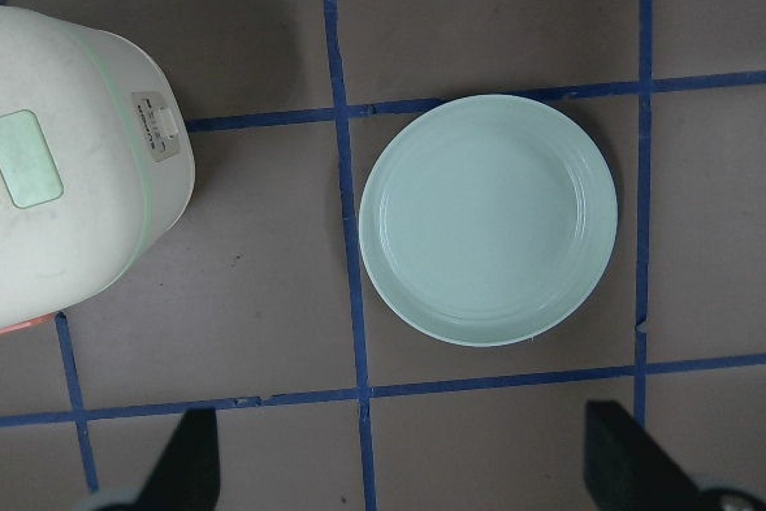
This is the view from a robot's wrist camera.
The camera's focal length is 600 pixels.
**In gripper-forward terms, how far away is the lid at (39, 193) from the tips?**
14.3 cm

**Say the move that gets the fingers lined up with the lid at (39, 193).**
left: 16.8 cm / up: 4.9 cm

